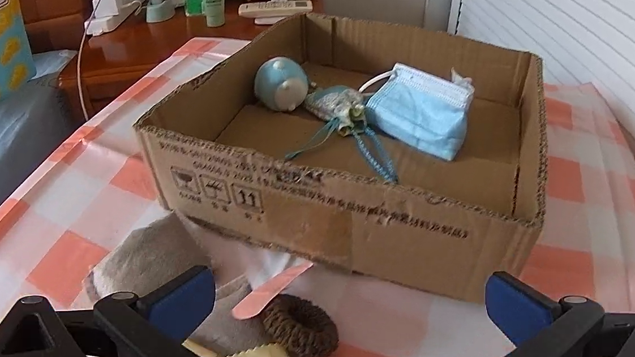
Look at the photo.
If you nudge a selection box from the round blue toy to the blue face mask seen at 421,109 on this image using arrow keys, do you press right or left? Right.
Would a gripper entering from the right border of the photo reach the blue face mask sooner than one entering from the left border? Yes.
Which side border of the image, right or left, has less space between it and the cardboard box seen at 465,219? Right.
